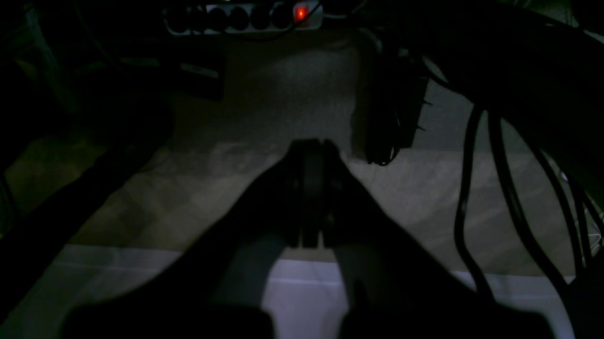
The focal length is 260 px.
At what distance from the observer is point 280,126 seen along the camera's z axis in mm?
653

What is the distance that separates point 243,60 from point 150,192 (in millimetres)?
556

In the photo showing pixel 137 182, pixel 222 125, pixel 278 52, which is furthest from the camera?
pixel 137 182

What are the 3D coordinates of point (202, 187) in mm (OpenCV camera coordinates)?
(-328, 48, 801)

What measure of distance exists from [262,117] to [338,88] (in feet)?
0.65

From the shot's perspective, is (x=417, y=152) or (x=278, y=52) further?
(x=417, y=152)

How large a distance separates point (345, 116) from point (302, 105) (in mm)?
108

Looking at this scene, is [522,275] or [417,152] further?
[522,275]

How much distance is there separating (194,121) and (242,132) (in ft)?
0.42

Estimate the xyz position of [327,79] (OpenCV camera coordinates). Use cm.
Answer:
(4.6, -20.8, 57.6)

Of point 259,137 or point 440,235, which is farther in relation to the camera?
point 440,235

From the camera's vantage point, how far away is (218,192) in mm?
805

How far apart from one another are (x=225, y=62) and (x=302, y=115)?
0.21 m

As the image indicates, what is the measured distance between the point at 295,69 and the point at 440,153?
0.42 meters

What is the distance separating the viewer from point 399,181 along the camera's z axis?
2.374 feet

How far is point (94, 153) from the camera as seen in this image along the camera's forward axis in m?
0.69

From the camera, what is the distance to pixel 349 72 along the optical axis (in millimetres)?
563

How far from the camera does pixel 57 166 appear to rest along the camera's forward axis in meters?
0.73

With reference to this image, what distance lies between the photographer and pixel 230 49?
556mm

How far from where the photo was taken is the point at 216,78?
57.0cm

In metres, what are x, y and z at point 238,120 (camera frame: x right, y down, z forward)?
(-0.175, -0.132, 0.652)

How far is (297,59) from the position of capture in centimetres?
55.6

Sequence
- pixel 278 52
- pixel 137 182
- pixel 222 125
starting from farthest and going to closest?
1. pixel 137 182
2. pixel 222 125
3. pixel 278 52
